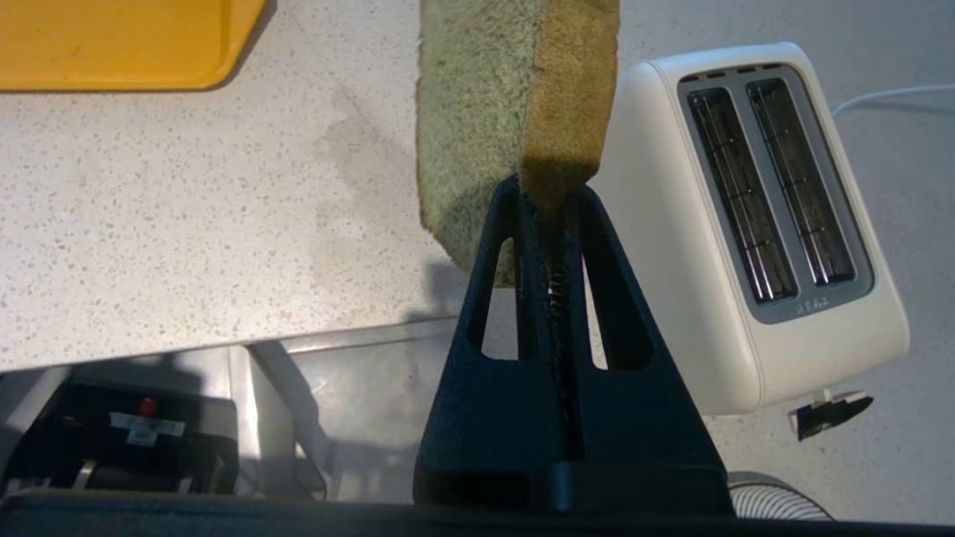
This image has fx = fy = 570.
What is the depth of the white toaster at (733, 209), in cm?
31.7
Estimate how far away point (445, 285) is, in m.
0.436
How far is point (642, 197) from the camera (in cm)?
35.7
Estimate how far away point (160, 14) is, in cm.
43.8
